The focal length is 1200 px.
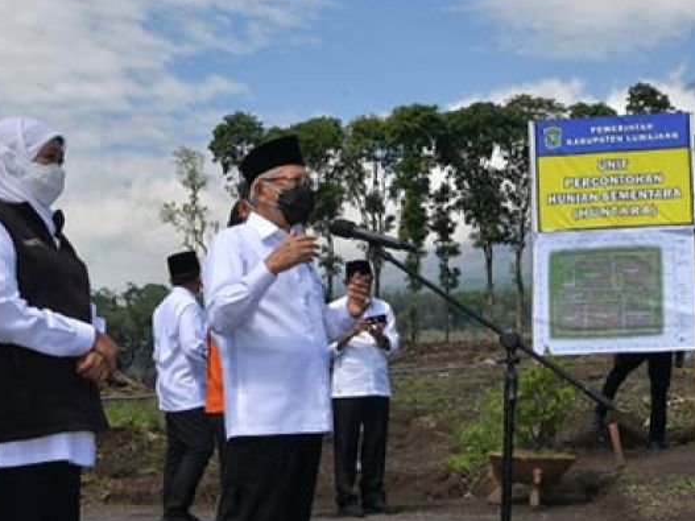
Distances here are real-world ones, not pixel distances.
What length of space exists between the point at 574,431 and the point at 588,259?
199 centimetres

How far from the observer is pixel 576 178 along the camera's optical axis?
11.1m

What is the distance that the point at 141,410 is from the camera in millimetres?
16288

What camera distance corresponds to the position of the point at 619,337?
35.5 ft

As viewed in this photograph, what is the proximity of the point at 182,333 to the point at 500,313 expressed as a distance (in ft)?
131

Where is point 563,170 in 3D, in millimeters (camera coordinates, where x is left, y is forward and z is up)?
(-2008, 11113, 830)

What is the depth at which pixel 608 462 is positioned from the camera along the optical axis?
10305mm

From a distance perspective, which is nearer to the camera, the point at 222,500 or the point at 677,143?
the point at 222,500

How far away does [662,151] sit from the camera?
11.0 m

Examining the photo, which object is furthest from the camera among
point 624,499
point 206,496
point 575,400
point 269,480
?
point 575,400

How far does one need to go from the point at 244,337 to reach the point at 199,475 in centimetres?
398

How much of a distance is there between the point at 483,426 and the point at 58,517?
727cm

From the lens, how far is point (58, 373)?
3889mm

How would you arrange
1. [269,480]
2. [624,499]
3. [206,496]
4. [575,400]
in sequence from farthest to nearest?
[575,400]
[206,496]
[624,499]
[269,480]

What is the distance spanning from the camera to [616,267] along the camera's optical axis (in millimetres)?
10974

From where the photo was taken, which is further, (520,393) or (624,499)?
(520,393)

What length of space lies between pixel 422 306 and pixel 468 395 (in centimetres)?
2661

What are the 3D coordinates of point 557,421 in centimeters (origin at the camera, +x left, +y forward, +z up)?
(-185, 1044, -142)

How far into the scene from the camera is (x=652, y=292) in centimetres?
1086

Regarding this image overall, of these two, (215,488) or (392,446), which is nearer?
(215,488)

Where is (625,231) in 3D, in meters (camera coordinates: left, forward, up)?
(-2.58, 11.06, 0.27)

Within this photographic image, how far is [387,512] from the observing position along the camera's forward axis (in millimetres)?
8993

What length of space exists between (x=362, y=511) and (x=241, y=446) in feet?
15.2
